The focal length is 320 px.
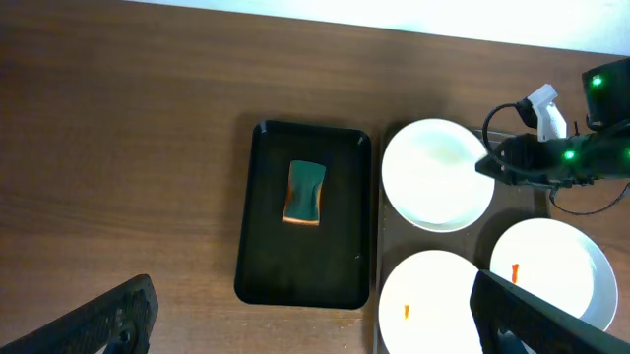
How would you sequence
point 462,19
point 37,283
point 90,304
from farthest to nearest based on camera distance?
point 462,19 > point 37,283 > point 90,304

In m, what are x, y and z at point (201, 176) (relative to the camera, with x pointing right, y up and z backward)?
(-0.182, 0.001, -0.503)

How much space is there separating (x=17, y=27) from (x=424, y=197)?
0.749 metres

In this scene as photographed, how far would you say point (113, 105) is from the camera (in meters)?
0.519

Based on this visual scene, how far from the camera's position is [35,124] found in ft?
1.622

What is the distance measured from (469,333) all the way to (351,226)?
0.241 m

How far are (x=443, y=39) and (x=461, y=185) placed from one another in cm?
30.9

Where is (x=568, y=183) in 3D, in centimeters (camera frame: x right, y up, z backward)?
(31.8, -0.8, -39.9)

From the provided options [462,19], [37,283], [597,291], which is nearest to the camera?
[37,283]

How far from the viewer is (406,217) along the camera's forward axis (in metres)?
0.512

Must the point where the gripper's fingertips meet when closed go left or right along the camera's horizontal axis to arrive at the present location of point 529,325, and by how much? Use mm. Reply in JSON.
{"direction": "right", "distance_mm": 48}

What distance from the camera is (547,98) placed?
1.420 ft

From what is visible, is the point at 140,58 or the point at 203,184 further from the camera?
the point at 140,58

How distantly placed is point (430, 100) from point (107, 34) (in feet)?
1.947

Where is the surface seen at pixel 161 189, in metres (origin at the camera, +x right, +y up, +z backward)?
(-0.238, -0.018, -0.490)

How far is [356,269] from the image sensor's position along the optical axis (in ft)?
1.614

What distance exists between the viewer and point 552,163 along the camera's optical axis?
39.6 centimetres

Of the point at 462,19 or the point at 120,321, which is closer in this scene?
the point at 120,321

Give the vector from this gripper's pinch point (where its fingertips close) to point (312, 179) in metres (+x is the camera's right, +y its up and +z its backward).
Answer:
(-0.006, 0.031, -0.406)

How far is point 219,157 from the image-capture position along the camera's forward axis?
0.517 meters

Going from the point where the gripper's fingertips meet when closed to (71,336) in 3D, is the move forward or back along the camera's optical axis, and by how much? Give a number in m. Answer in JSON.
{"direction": "back", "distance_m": 0.031}

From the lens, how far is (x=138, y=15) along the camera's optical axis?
0.574 meters

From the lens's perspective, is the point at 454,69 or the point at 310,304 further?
the point at 454,69

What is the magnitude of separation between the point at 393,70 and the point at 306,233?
0.353m

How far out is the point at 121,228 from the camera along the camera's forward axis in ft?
1.527

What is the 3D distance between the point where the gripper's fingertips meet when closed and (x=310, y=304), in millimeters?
403

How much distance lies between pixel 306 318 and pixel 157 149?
347mm
